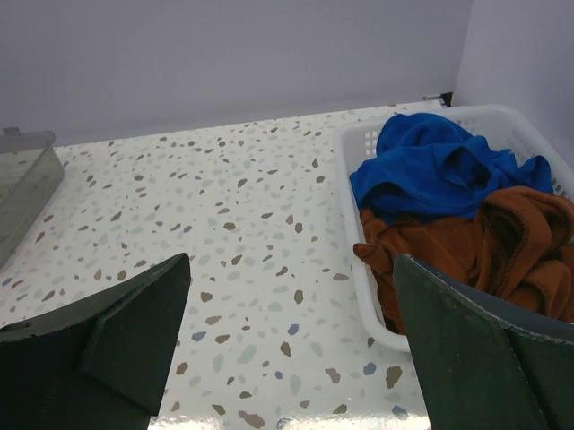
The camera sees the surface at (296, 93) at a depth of 76.1 cm.
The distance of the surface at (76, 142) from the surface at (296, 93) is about 55.4 cm.
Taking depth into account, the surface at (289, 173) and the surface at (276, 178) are 2.5 cm apart.
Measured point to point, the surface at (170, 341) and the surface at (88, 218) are 60.2 cm apart.
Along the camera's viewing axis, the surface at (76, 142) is 85.7 cm out.
